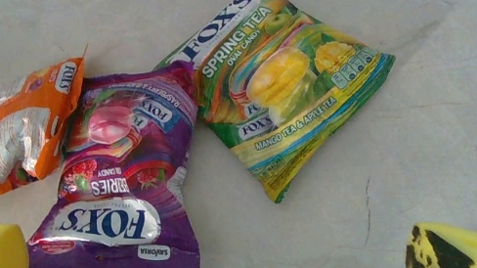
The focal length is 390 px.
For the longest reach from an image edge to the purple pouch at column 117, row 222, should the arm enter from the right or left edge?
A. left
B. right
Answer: B. right
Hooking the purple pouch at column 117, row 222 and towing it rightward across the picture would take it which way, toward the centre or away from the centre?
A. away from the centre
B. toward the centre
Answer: B. toward the centre
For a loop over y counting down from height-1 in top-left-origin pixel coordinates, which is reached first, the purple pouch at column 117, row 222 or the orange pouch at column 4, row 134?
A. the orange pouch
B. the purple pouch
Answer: B. the purple pouch
